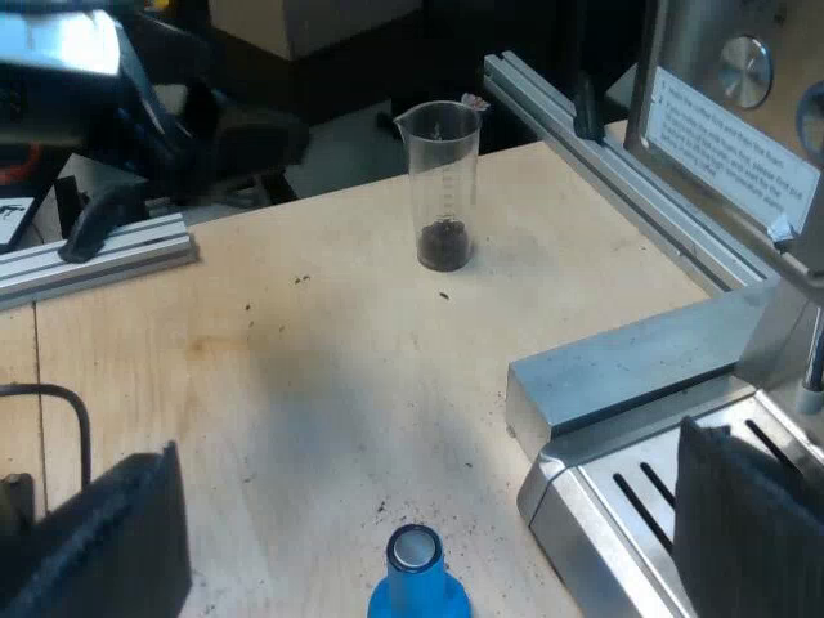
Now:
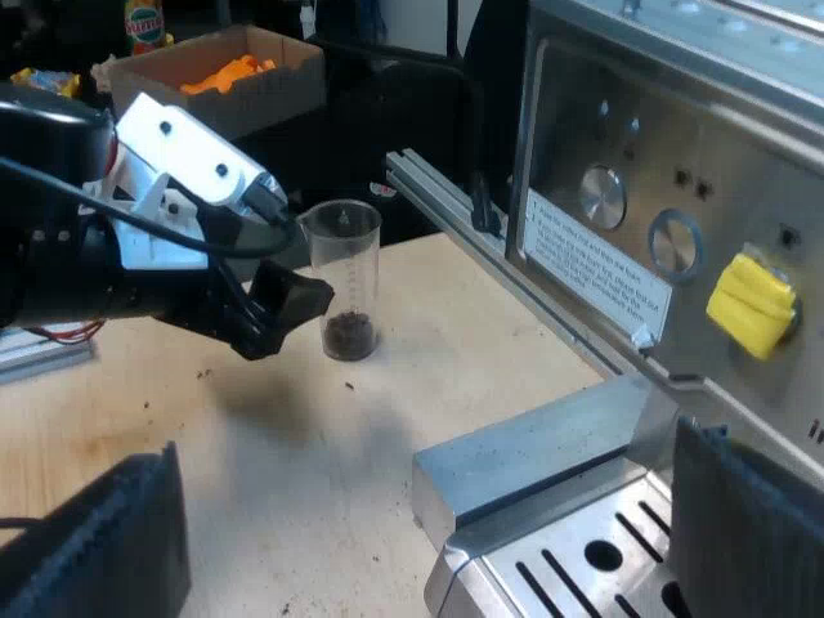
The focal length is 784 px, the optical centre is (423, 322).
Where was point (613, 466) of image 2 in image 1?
[719, 384]
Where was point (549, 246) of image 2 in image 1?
[677, 131]
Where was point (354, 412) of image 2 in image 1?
[448, 322]
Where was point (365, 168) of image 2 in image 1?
[461, 76]
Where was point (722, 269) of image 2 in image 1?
out of view
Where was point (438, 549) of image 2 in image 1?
[532, 457]
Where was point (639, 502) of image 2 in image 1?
[746, 421]
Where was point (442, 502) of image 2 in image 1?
[537, 413]
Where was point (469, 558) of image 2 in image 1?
[564, 467]
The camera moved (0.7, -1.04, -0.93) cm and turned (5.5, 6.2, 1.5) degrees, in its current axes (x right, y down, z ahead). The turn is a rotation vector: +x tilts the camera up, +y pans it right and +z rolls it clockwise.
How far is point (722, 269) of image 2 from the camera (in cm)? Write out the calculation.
In image 1: out of view, so can't triangulate
Depth by eye ≈ 20.1 cm
